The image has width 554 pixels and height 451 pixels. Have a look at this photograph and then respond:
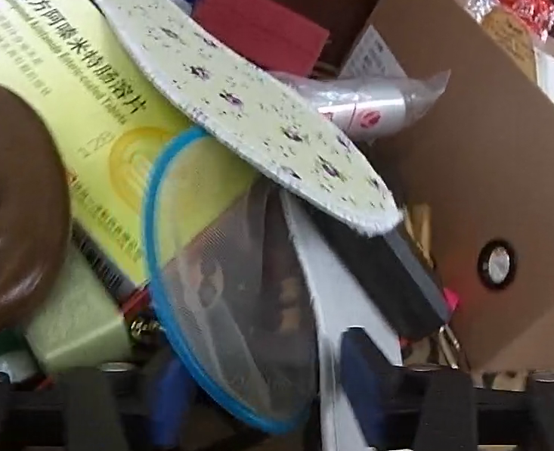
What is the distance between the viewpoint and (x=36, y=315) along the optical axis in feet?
0.418

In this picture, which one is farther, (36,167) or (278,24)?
(278,24)

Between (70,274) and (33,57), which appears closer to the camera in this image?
(70,274)

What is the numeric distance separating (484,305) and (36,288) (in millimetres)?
216

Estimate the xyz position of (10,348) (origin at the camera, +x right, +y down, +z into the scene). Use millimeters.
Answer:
(-72, 34, 139)

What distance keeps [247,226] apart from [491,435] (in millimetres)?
117

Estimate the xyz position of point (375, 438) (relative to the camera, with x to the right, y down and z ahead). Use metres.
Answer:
(0.018, 0.040, 0.100)

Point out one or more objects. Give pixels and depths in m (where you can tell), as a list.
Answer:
- floral insole [220,72]: 0.209 m
- blue-rimmed mesh pouch [228,290]
- grey insole [341,374]
- yellow medicine box [68,87]: 0.176 m

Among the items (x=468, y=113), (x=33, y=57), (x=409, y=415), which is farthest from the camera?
(x=468, y=113)

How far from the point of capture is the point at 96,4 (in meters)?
0.198

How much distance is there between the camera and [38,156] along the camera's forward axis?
0.142m

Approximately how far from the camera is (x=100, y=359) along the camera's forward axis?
0.133 metres

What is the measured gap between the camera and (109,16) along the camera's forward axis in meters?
0.194

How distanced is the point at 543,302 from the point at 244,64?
0.169 m

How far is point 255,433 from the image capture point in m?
0.192

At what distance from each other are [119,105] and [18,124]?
4.6cm

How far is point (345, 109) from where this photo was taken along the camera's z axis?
26.5cm

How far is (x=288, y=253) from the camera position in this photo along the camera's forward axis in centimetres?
18.9
